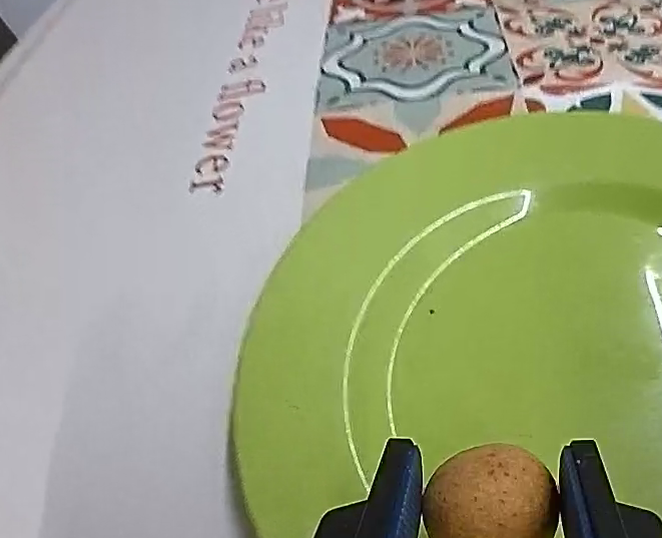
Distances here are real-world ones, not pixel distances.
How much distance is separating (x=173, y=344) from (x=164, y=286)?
30 mm

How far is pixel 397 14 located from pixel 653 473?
0.966ft

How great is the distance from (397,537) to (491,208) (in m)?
0.143

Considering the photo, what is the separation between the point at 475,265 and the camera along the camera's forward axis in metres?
0.201

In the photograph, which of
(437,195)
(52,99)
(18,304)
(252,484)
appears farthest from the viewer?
(52,99)

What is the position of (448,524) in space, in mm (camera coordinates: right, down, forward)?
(20, 48, 107)

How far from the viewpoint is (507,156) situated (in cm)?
21.7

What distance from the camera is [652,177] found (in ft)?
0.659

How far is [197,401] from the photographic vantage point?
0.201 meters

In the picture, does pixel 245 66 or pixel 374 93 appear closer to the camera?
pixel 374 93

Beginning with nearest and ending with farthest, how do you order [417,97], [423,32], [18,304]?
[18,304] < [417,97] < [423,32]

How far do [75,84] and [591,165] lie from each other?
0.333m

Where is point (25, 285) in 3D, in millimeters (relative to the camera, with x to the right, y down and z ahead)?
(-143, 5, 261)

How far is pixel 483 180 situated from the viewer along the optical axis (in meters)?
0.214

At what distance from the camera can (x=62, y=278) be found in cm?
25.7

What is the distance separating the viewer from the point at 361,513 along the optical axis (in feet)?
0.326

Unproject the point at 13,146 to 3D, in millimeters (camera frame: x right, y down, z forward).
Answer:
(-205, -76, 349)

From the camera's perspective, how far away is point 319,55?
32.7 cm

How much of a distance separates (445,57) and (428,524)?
252 millimetres

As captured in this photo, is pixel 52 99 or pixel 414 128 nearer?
pixel 414 128

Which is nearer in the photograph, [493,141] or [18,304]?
[493,141]

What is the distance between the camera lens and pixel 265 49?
13.64 inches

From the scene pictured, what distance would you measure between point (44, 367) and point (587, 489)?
208 mm
